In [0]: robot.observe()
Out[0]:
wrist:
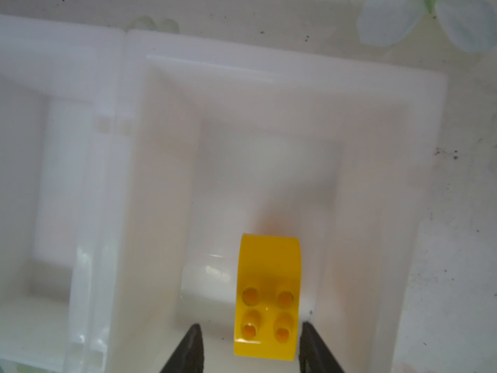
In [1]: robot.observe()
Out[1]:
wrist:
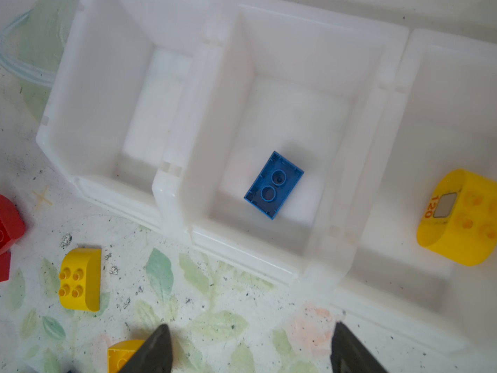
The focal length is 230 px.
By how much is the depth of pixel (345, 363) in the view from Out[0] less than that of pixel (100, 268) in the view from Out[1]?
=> 15.9 cm.
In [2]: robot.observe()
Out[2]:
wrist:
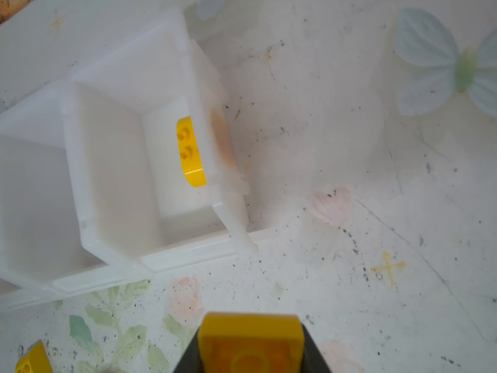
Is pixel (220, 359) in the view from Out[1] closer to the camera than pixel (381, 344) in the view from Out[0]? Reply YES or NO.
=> NO.
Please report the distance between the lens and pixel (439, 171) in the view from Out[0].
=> 15.6 cm.
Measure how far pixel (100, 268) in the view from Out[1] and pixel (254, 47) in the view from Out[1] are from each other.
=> 26.3 cm.
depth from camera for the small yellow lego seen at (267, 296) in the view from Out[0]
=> 11.4 cm.
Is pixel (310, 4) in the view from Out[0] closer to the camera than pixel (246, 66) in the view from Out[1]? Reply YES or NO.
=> YES.
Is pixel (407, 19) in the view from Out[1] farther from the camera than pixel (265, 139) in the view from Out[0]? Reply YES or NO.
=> YES.
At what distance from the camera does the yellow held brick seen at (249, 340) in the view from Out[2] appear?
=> 6.6 cm.
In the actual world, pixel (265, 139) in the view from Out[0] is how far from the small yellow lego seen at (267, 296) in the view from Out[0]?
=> 9.7 cm.
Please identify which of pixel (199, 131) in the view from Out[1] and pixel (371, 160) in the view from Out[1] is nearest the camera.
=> Pixel (371, 160) in the view from Out[1].
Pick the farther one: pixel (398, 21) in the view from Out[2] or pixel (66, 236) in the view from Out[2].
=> Pixel (66, 236) in the view from Out[2].
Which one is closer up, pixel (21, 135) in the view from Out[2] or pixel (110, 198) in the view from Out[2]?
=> Pixel (110, 198) in the view from Out[2].
